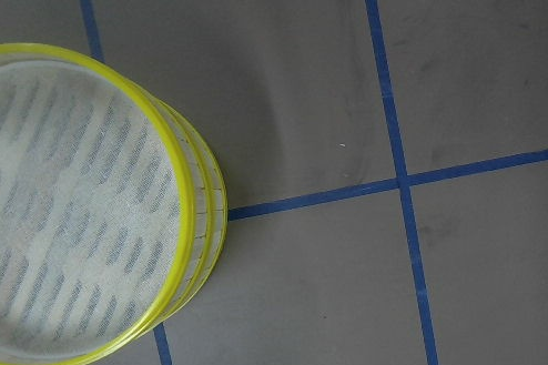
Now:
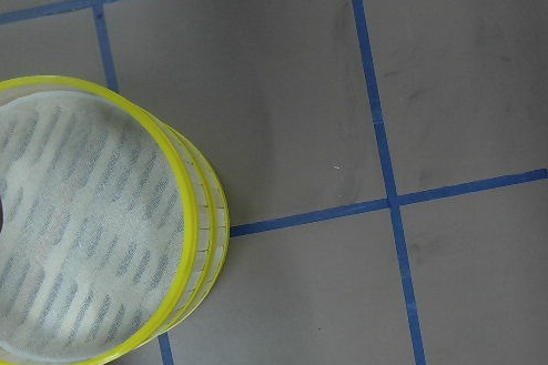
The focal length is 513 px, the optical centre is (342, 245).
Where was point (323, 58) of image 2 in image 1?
[327, 25]
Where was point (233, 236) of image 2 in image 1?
[231, 220]
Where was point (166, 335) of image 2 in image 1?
[162, 326]
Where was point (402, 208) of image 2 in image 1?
[412, 188]
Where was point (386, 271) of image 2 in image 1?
[395, 256]
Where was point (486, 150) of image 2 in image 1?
[502, 126]
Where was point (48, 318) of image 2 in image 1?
[33, 311]
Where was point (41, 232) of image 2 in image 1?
[22, 217]
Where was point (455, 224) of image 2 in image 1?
[469, 206]
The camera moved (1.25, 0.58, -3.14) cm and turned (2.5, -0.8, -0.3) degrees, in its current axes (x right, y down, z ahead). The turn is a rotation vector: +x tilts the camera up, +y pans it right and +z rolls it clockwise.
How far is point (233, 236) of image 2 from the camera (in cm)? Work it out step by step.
Match in image 1: (231, 220)
Lens distortion: small
Corrected for the turn = (231, 220) rotated by (-2.5, 0.8, 0.3) degrees = (239, 242)
Disparity in x = 239 - 233 = 6 px, too small to triangulate
Estimated depth ≈ 49.3 cm
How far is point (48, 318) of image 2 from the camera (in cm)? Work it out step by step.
Match in image 1: (33, 311)
Lens distortion: small
Corrected for the turn = (33, 311) rotated by (-2.5, 0.8, 0.3) degrees = (40, 332)
Disparity in y = 332 - 318 = 14 px
Pixels from centre = 332 - 245 = 87 px
Depth = (focal length * move down - pixels from centre * move ahead) / disparity = (513 * 0.58 - 87 * (-3.14)) / 14 = (297.54 - (-273.18)) / 14 = 570.72 / 14 = 40.8 cm
